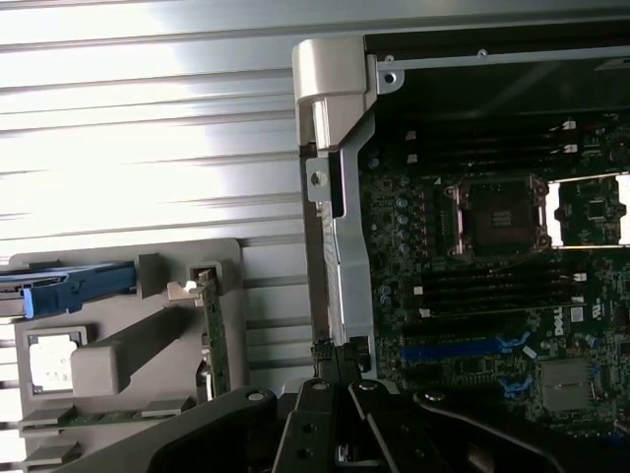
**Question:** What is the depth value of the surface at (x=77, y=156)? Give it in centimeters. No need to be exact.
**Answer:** 37 cm

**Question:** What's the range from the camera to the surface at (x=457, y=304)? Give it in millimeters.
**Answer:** 352 mm

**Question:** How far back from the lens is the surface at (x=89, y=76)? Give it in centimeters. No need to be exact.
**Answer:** 37 cm

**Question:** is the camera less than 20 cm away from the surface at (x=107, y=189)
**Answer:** no

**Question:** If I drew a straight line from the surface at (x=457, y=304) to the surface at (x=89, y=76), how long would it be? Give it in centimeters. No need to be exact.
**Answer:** 41 cm

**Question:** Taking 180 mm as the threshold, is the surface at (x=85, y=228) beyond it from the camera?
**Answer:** yes

